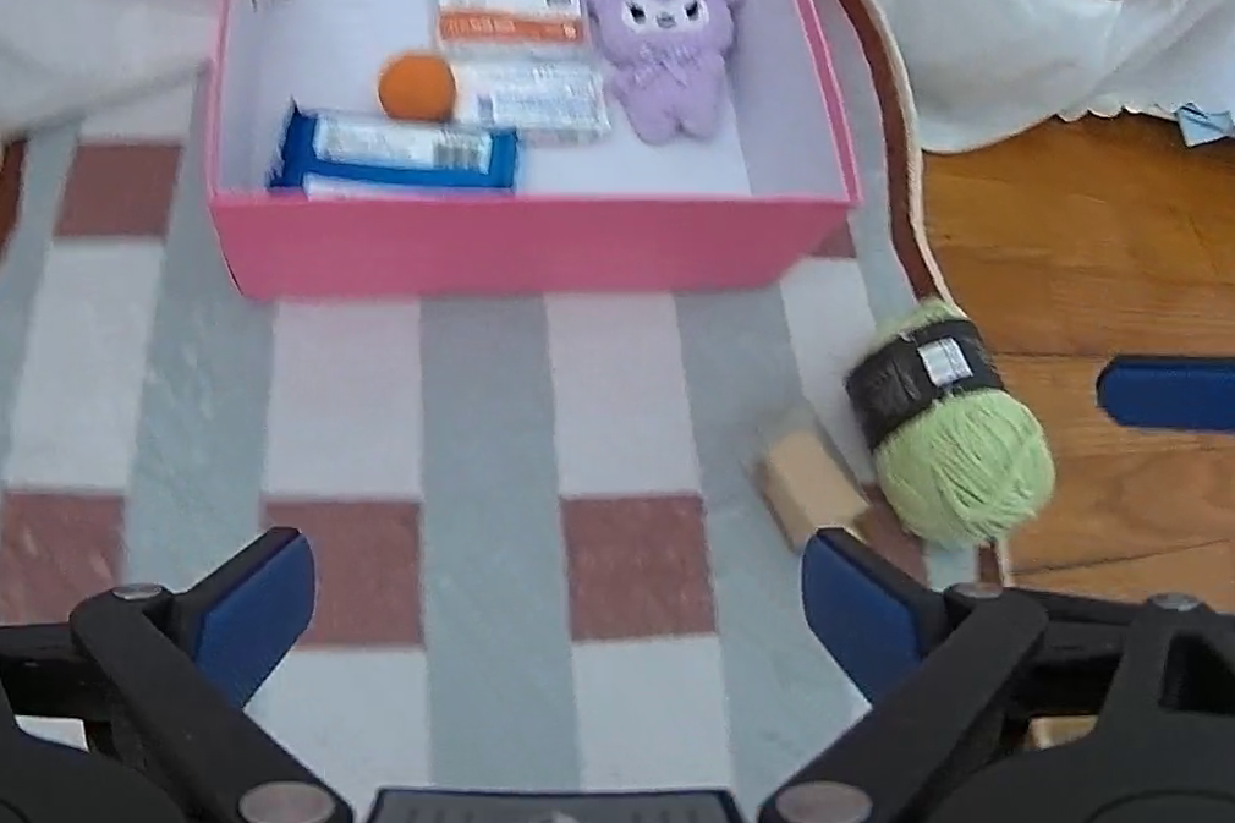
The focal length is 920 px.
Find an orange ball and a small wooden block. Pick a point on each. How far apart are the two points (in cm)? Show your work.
Orange ball: at (413, 87), depth ≈ 46.1 cm
Small wooden block: at (805, 486), depth ≈ 41.9 cm
Gap in the image plane ≈ 27.7 cm
Depth gap = 46.1 − 41.9 = 4.2 cm
Distance = √(gap in the image plane² + depth gap²) = √(27.7² + 4.2²) = 28.0 cm
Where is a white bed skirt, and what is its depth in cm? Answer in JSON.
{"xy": [1090, 38], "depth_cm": 46.5}
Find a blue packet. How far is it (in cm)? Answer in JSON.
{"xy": [401, 154], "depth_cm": 46.0}
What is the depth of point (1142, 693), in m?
0.068
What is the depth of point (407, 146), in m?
0.462
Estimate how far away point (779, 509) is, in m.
0.432
